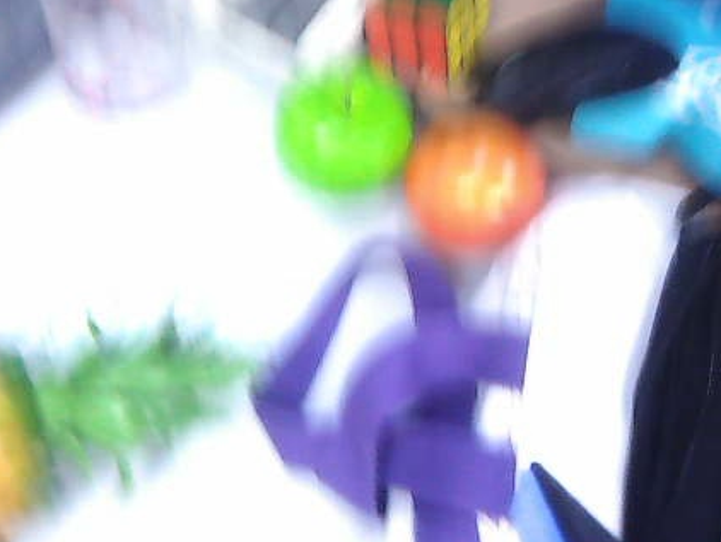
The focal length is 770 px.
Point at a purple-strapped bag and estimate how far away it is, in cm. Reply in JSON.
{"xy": [414, 424], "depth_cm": 35.0}
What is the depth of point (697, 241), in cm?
41.6
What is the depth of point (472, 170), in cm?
40.6
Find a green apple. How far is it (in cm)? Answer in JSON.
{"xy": [345, 127], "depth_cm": 41.5}
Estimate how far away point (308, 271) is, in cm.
44.0
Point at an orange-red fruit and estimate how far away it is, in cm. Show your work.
Pixel: (475, 182)
Opposite edges: (420, 233), (523, 131)
Apparent size = √((523 − 420)² + (233 − 131)²) = 145 px
Physical size ≈ 7.8 cm
Distance = focal length × physical size / apparent size = 770 × 7.8 / 145 = 41.4 cm
